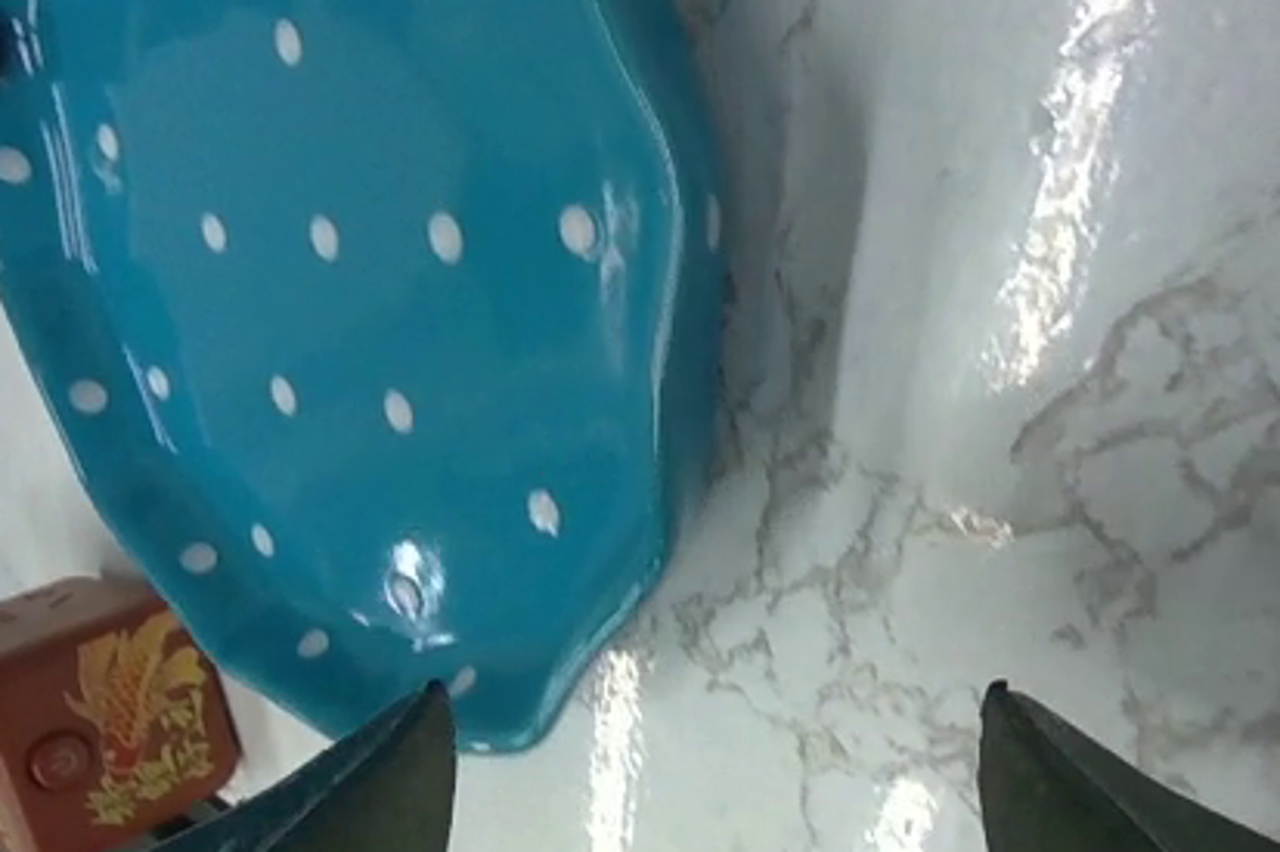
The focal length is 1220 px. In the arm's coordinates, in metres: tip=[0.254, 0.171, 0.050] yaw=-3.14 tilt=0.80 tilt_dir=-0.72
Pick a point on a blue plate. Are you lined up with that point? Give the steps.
Blue plate: pixel (342, 162)
Where the gripper would land, going straight down: (883, 617)
Offset right in the image ≈ -0.100 m
Offset up in the image ≈ 0.062 m
Image right, in the arm's axes = (cos(yaw), sin(yaw)) = (cos(-3.14), sin(-3.14)) = (-1.000, -0.002)
Image up, in the arm's axes = (-sin(yaw), cos(yaw)) = (0.002, -1.000)
Move = offset right * image right + offset up * image up = -0.100 * (-1.000, -0.002) + 0.062 * (0.002, -1.000) = (0.100, -0.062) m
Target = tip + move = (0.254, 0.171) + (0.100, -0.062) = (0.354, 0.109) m
Distance to move = sqrt(0.100^2 + (-0.062)^2) = 0.118 m
Lined up (within 0.02 m)? 0.118 >= 0.02, so no
